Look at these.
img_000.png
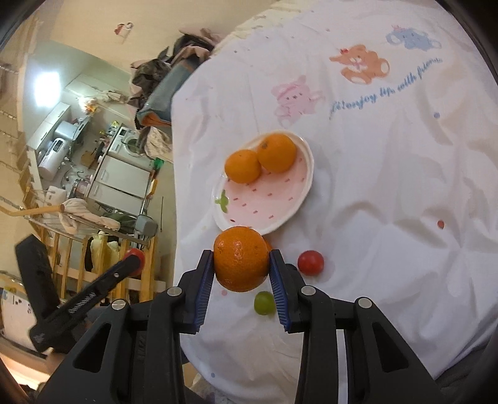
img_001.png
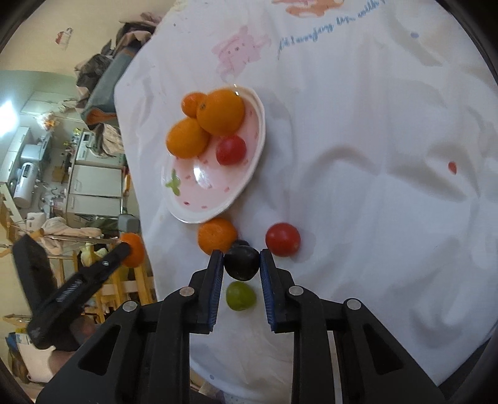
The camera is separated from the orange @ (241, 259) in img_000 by 10.5 cm.
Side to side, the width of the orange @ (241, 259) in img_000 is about 3.3 cm.
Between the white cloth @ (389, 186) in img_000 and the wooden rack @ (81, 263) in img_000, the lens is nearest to the white cloth.
